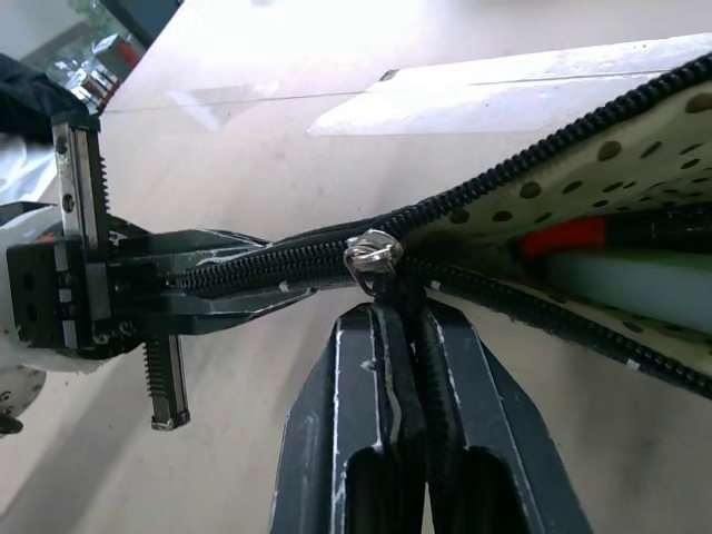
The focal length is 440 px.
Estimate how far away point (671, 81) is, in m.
0.06
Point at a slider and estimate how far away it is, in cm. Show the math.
Position in the image: (372, 254)
Opposite edges: (352, 275), (392, 237)
Size in pixels = sqrt((392 - 352)**2 + (275 - 237)**2) = 55 px
Physical size ~ 1.1 cm
Depth = focal length * physical size / size in pixels = 440 * 1.1 / 55 = 8.8 cm
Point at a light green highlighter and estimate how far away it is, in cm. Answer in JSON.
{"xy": [633, 279], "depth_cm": 10.4}
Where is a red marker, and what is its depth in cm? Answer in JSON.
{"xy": [563, 238], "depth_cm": 11.0}
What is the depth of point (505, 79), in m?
0.23
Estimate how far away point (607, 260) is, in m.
0.10
